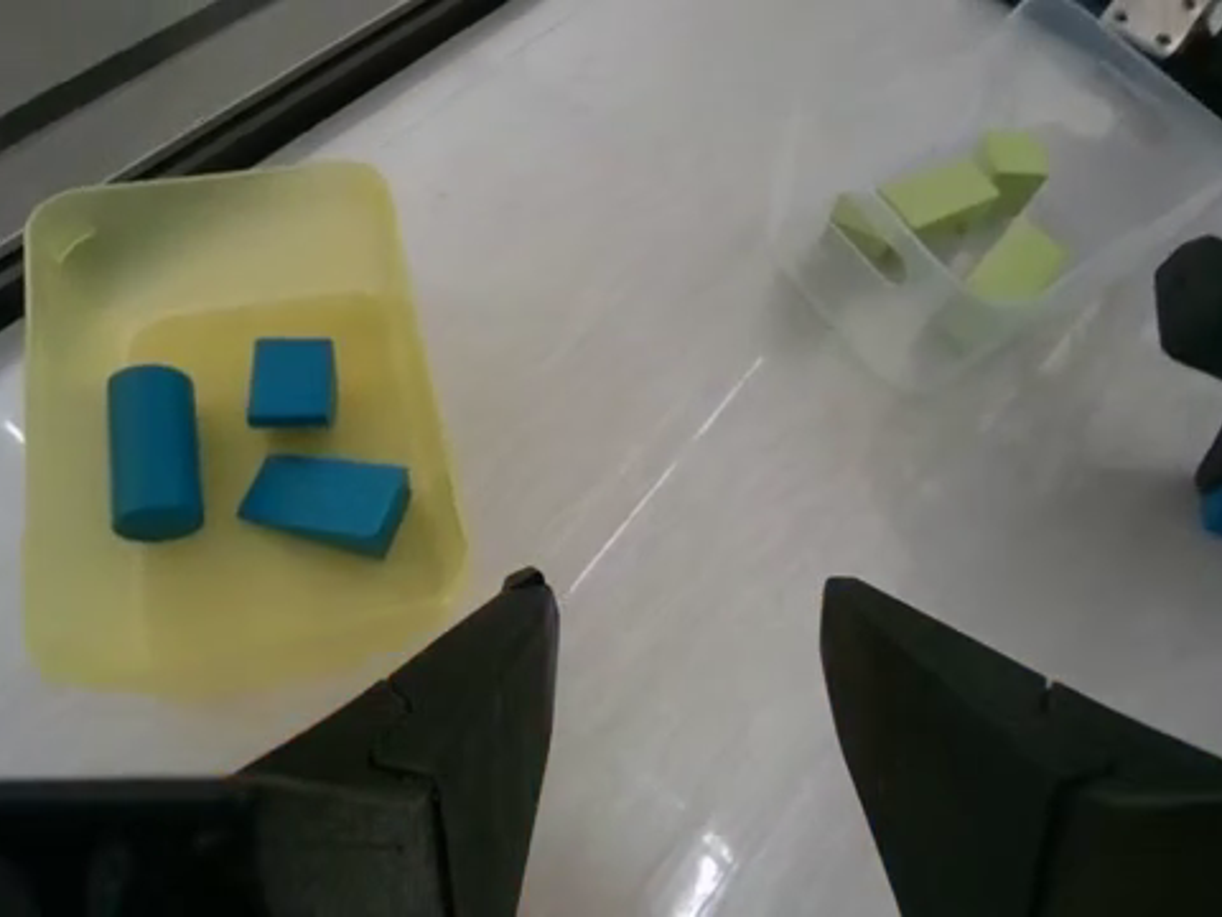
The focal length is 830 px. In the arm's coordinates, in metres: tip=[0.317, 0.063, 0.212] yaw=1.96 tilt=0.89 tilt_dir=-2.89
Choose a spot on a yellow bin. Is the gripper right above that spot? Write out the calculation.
Yellow bin: at (217, 459)
Spot straight below the gripper: (545, 819)
Gap right in the picture ≈ -0.138 m
Gap up in the picture ≈ 0.129 m
Picture right, in the arm's axes = (cos(yaw), sin(yaw)) = (cos(1.96), sin(1.96)) = (-0.379, 0.925)
Picture up, in the arm's axes = (-sin(yaw), cos(yaw)) = (-0.925, -0.379)
Move = gap right × picture right + gap up × picture up = -0.138 × (-0.379, 0.925) + 0.129 × (-0.925, -0.379) = (-0.067, -0.177) m
Target = tip + move = (0.317, 0.063) + (-0.067, -0.177) = (0.250, -0.114) m
Distance to move = √((-0.067)² + (-0.177)²) = 0.189 m
Lined up (within 0.02 m)? 0.189 ≥ 0.02, so no
